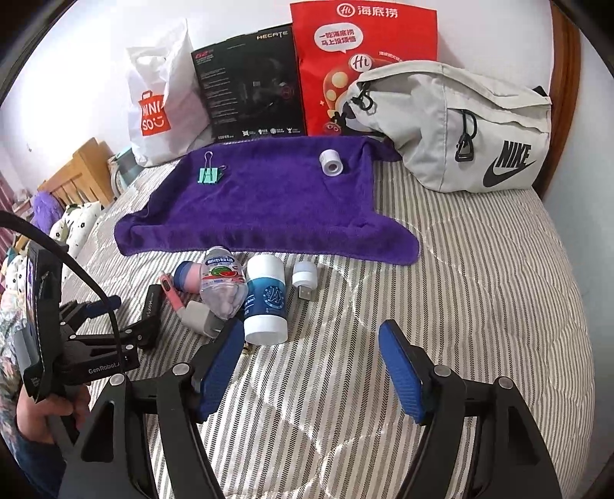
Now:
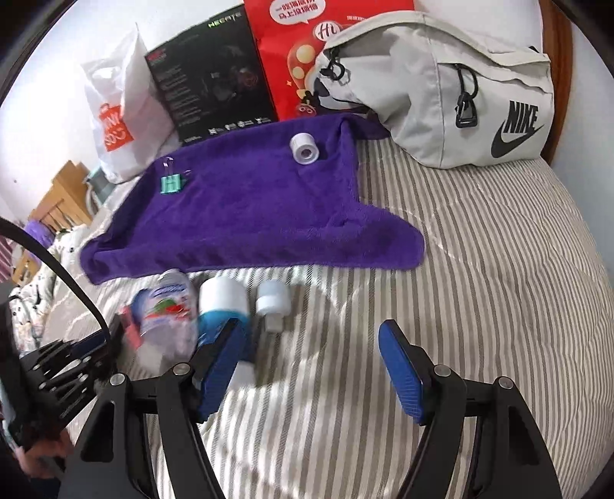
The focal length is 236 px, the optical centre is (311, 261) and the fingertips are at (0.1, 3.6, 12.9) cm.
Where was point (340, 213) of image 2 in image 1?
[360, 218]
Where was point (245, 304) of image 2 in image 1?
[282, 276]
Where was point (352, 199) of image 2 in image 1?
[368, 209]
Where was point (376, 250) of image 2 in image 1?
[384, 248]
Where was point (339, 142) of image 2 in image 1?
[360, 161]
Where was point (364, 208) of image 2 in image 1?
[377, 216]
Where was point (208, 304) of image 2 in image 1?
[256, 273]
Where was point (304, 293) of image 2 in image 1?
[327, 274]
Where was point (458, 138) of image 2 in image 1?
[456, 169]
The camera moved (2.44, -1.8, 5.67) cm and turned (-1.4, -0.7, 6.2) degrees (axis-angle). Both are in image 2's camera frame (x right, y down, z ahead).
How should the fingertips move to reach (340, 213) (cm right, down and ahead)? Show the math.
Match in image 1: (360, 218)
Lens distortion: small
Corrected for the turn = (360, 218) rotated by (1.4, 0.7, -6.2) degrees = (358, 207)
Shift in x = 358 - 340 = 18 px
Pixels from centre = 358 - 311 = 47 px
Depth = (focal length * move right - pixels from centre * move ahead) / shift = (236 * 2.44 - 47 * 5.67) / 18 = (575.84 - 266.49) / 18 = 309.35 / 18 = 17.2 cm
Right of the camera = (x - centre x) * depth / focal length = (340 - 311) * 17.2 / 236 = 2.1 cm
Down from the camera = (y - centre y) * depth / focal length = (213 - 261) * 17.2 / 236 = -3.5 cm
Offset = (right, down, depth) - fingertips = (2.1, -3.5, 17.2) - (0.1, 3.6, 12.9) = (2.0, -7.1, 4.3) cm
Between the fingers? no
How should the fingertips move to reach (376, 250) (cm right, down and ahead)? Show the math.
Match in image 1: (384, 248)
Lens distortion: small
Corrected for the turn = (384, 248) rotated by (1.4, 0.7, -6.2) degrees = (385, 234)
Shift in y = 234 - 250 = -16 px
Pixels from centre = 234 - 261 = -27 px
Depth = (focal length * move down - pixels from centre * move ahead) / shift = (236 * (-1.8) - (-27) * 5.67) / (-16) = (-424.8 - (-153.09)) / (-16) = -271.71 / (-16) = 17.0 cm
Right of the camera = (x - centre x) * depth / focal length = (376 - 311) * 17.0 / 236 = 4.7 cm
Down from the camera = (y - centre y) * depth / focal length = (250 - 261) * 17.0 / 236 = -0.8 cm
Offset = (right, down, depth) - fingertips = (4.7, -0.8, 17.0) - (0.1, 3.6, 12.9) = (4.6, -4.4, 4.1) cm
Between the fingers? no
